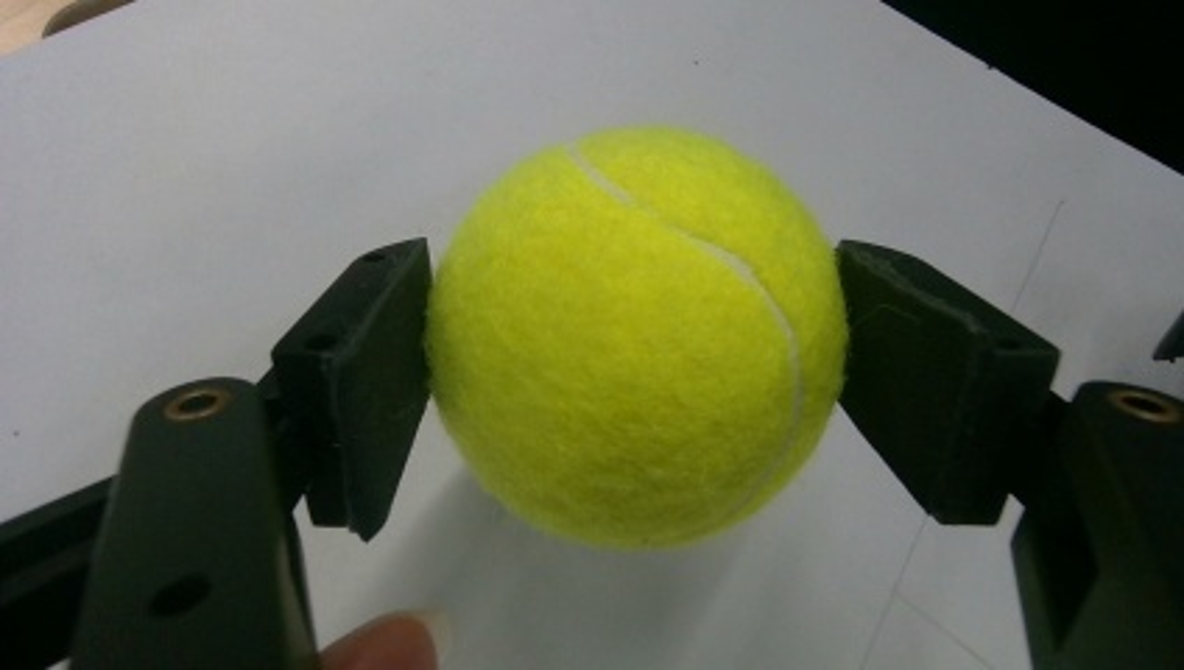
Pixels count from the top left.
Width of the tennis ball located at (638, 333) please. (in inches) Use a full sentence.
Measured across, the tennis ball located at (638, 333) comes to 2.6 in.
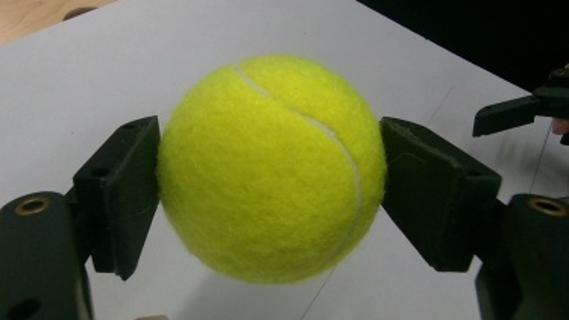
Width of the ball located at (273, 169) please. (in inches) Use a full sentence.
Measured across, the ball located at (273, 169) comes to 2.6 in.
